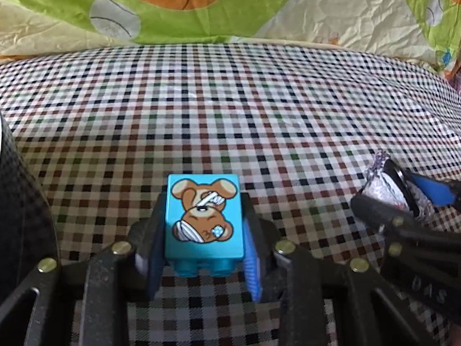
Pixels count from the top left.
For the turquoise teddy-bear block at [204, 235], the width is 3.1 cm.
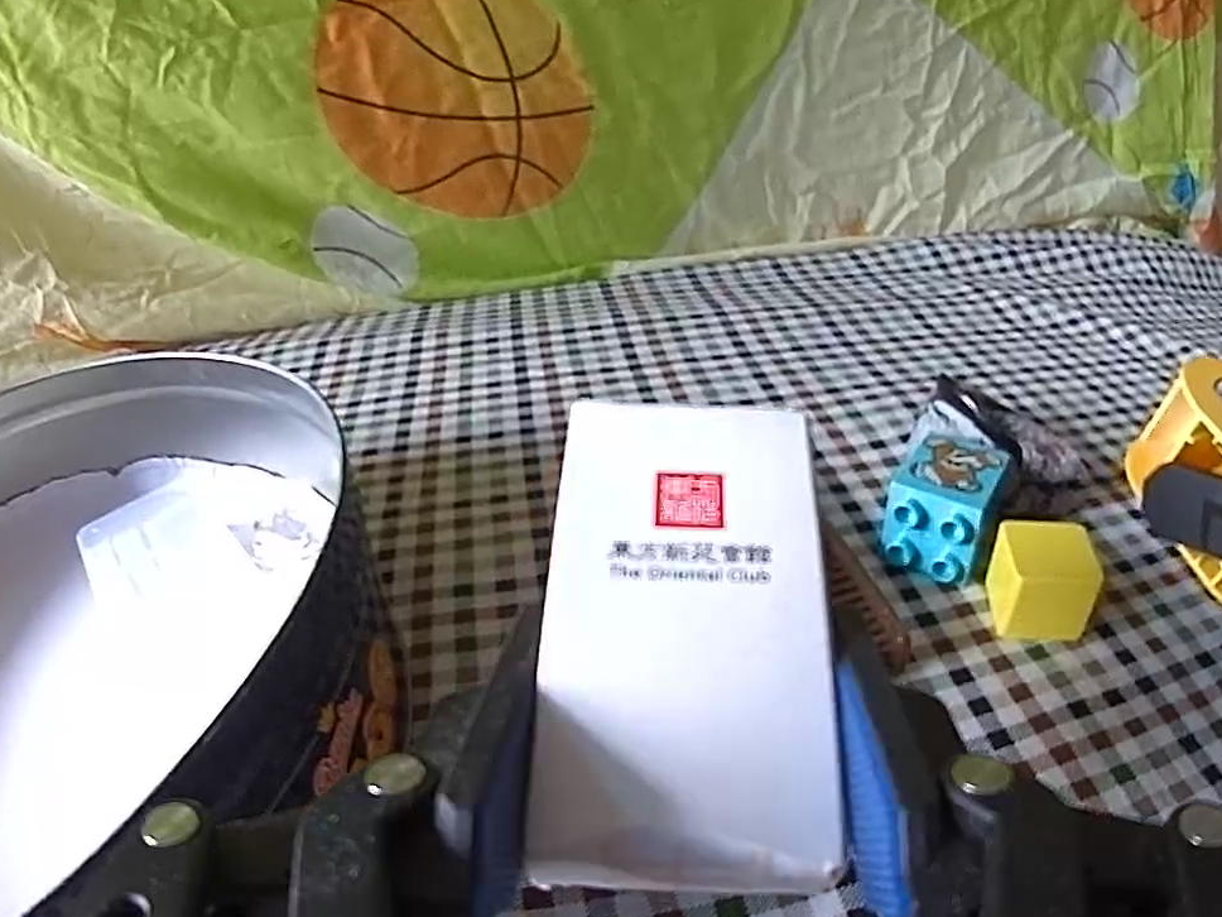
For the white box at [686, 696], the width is 4.0 cm.
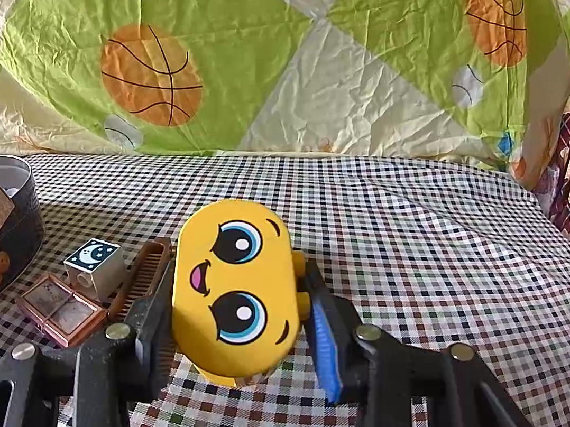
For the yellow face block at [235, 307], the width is 3.7 cm.
